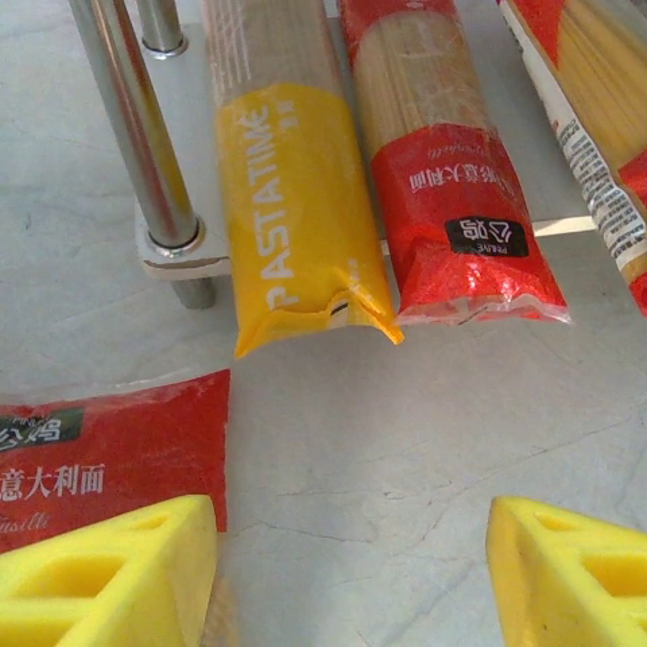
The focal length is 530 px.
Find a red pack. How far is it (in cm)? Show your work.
Position in the image: (458, 175)
Endpoints: (373, 177), (506, 149)
Span in the image = √((506 − 373)² + (177 − 149)²) = 136 px
Physical span ≈ 7.3 cm
Distance from the camera = focal length × physical span ÷ span in the image = 530 × 7.3 ÷ 136 = 28.4 cm
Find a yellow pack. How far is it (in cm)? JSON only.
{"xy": [289, 202], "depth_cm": 25.0}
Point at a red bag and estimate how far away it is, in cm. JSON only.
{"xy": [73, 458], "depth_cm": 24.1}
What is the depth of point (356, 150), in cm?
29.4
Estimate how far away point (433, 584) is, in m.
0.27
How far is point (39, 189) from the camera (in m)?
0.37
